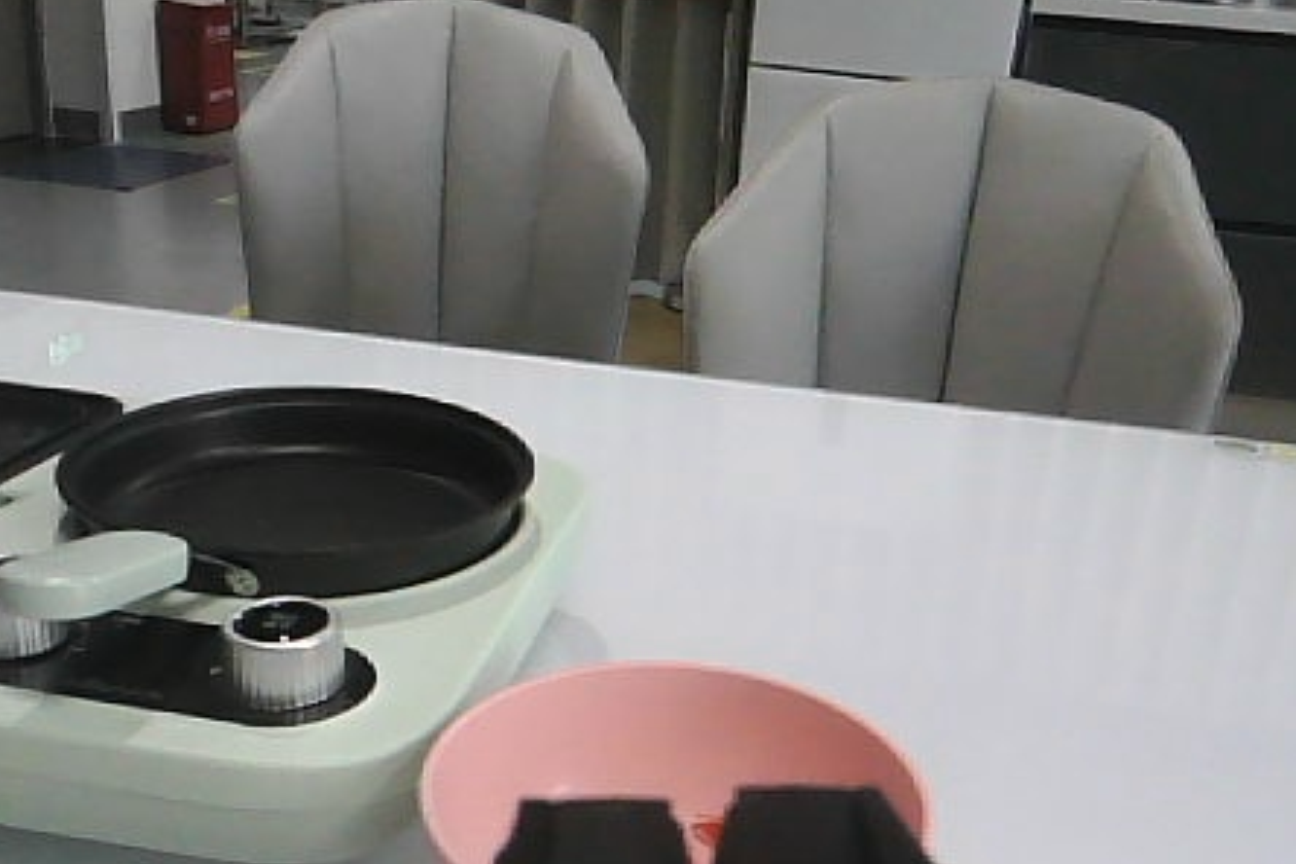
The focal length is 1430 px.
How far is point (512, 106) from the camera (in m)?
1.749
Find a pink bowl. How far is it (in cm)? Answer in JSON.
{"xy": [687, 734], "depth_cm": 42.7}
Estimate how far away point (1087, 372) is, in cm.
125.9
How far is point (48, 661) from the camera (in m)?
0.402
